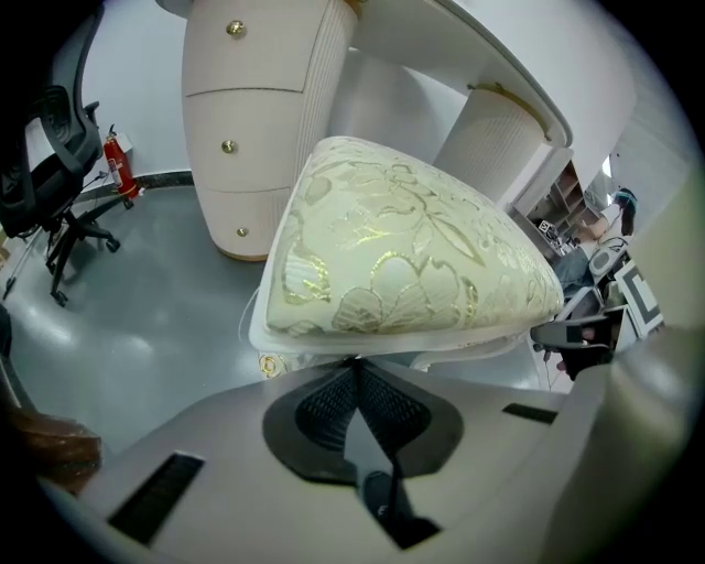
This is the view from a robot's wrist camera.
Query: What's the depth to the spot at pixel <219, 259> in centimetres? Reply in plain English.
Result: The spot at pixel <219, 259> sits 46.8 centimeters from the camera.
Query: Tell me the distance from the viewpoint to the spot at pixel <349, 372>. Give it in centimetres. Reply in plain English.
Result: The distance from the camera to the spot at pixel <349, 372> comes out to 9.4 centimeters.
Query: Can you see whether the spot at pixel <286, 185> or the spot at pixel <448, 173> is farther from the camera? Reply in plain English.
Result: Looking at the spot at pixel <286, 185> and the spot at pixel <448, 173>, the one further back is the spot at pixel <448, 173>.
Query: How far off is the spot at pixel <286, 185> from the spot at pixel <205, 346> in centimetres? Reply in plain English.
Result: Taking depth into account, the spot at pixel <205, 346> and the spot at pixel <286, 185> are 45.4 centimeters apart.
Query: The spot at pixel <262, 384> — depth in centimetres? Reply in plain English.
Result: From the viewpoint of this photo, the spot at pixel <262, 384> is 7.3 centimeters away.
